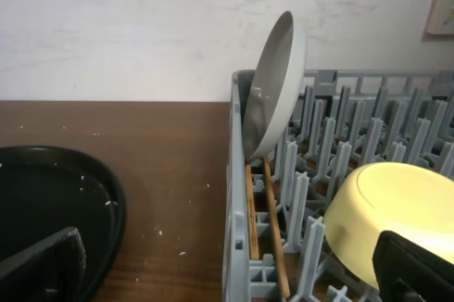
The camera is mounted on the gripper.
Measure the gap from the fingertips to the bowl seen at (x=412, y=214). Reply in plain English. The gap is 17.1 cm.
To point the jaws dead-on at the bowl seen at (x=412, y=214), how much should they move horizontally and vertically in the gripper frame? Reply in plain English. It's 12.9 cm right and 6.4 cm down.
